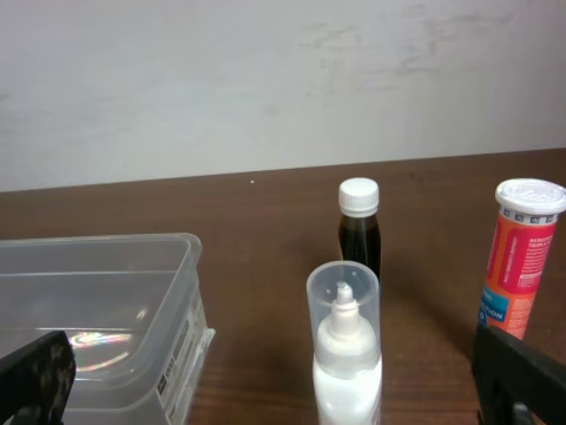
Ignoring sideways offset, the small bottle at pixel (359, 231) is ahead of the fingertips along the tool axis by 0.195 meters.
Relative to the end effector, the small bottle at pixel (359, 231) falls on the right.
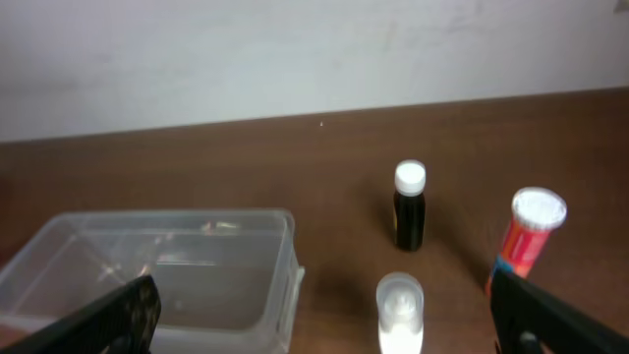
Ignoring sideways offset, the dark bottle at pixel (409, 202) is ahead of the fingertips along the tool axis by 0.221 meters.
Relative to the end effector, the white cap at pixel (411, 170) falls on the right.
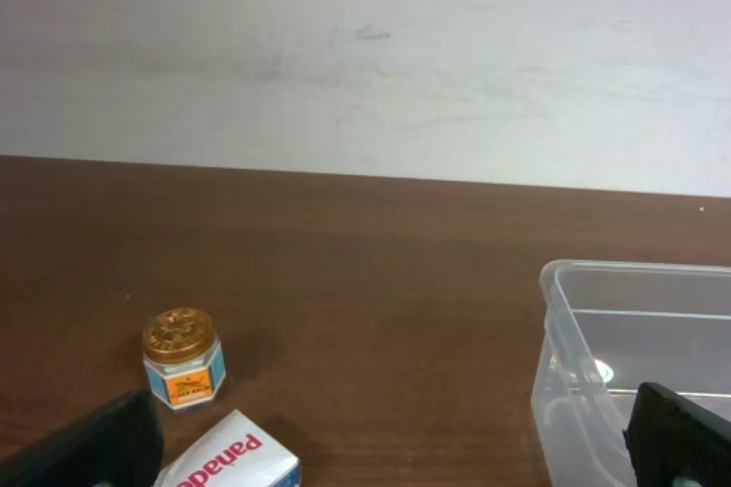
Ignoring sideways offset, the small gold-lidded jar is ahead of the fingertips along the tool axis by 0.142 meters.
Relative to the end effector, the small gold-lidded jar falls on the left.
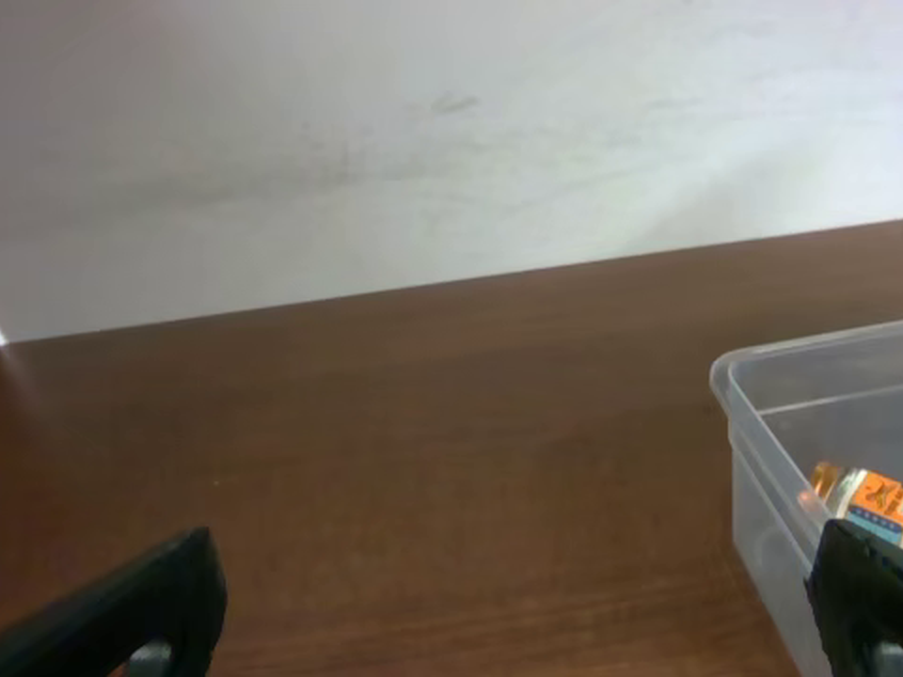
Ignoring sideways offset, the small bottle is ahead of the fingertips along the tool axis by 0.131 meters.
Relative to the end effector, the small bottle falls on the right.
